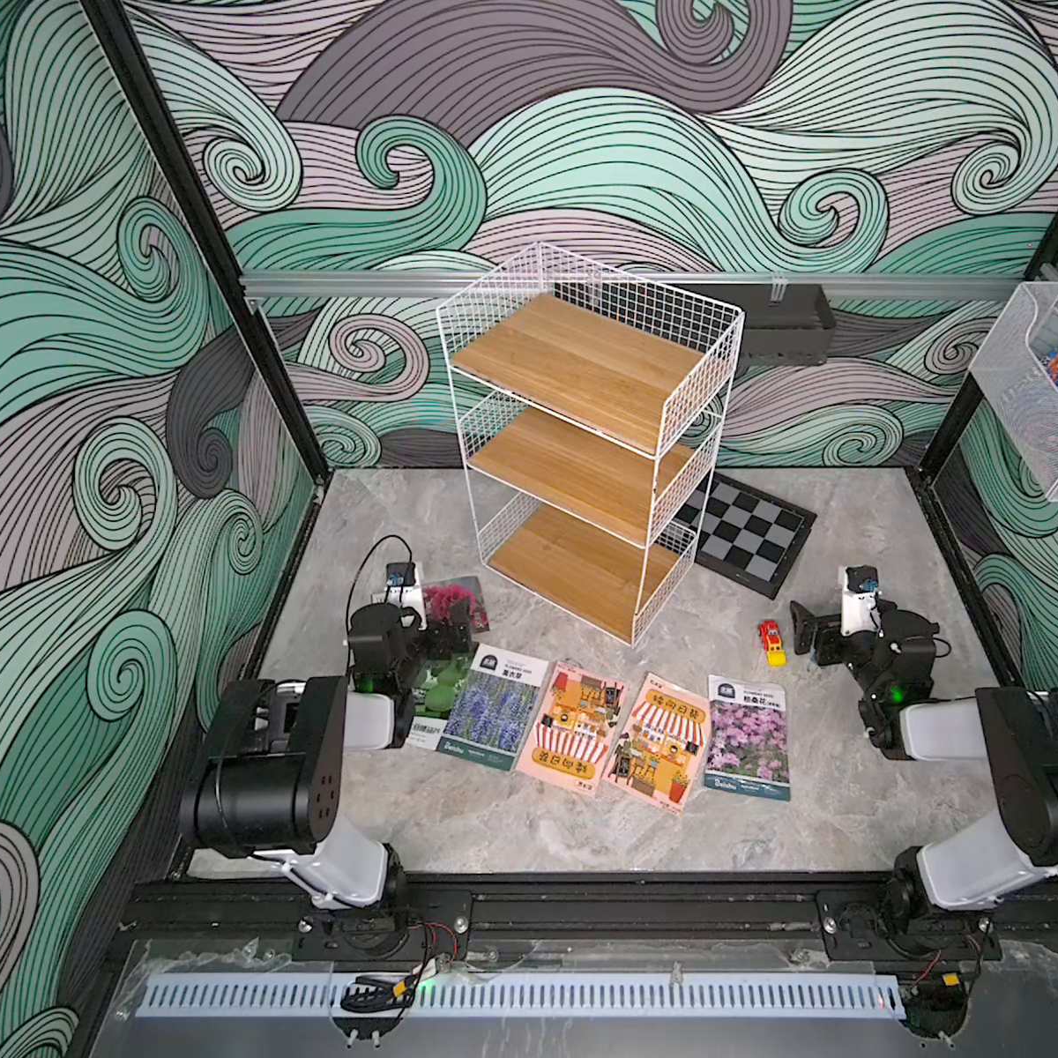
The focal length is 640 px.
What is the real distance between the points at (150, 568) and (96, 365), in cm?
25.0
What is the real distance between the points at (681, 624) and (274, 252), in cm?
83.8
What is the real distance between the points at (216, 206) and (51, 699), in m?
0.672
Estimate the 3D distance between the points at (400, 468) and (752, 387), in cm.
69.0
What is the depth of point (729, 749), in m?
0.880
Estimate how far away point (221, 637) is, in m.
0.963
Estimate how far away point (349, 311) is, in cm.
103.0
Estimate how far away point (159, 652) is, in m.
0.826
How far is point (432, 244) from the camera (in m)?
0.950
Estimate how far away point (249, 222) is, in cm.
91.8
